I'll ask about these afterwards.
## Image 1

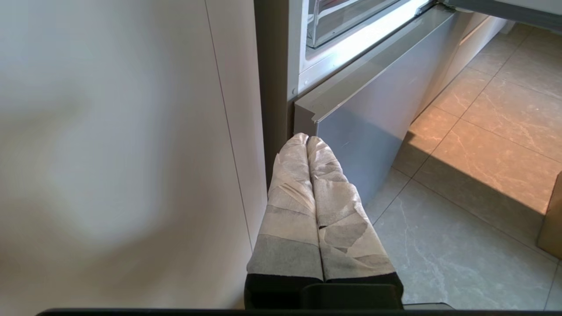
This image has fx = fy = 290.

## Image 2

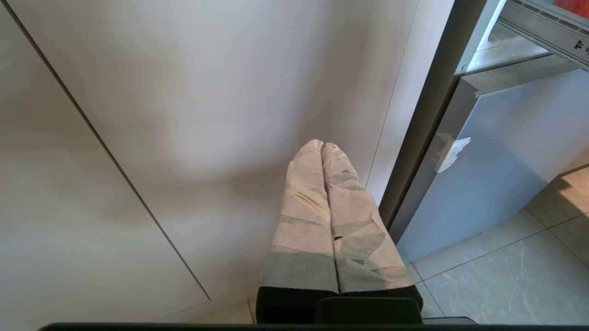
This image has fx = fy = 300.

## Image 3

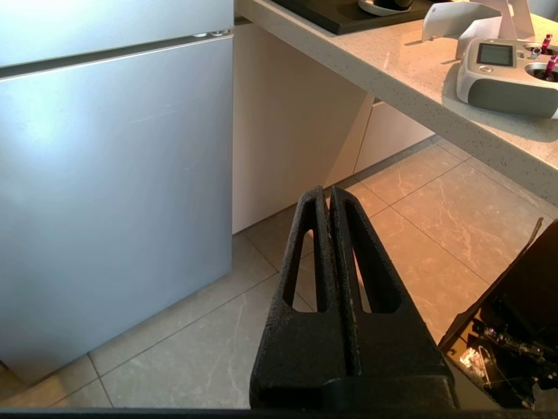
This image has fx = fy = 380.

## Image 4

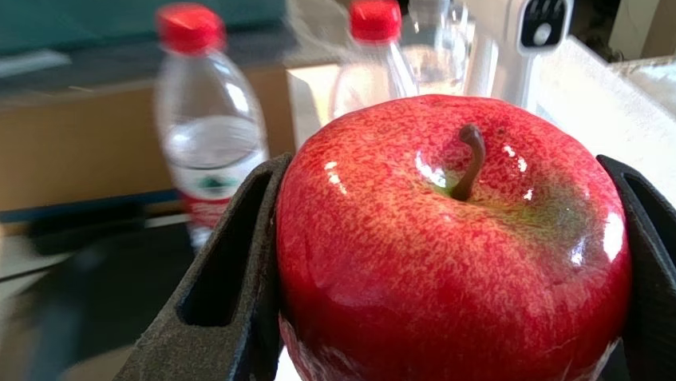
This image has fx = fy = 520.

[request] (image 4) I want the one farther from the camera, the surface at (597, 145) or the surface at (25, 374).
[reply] the surface at (597, 145)
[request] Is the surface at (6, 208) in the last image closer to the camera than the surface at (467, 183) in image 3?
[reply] yes
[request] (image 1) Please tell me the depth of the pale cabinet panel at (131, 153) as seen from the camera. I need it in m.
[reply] 0.322 meters
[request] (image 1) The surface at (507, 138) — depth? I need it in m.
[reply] 1.524 meters
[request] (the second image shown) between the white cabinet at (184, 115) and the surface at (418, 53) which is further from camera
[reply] the surface at (418, 53)
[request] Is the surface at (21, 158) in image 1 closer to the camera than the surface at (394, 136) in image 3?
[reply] yes
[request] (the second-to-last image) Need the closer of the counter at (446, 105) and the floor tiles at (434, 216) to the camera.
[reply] the counter
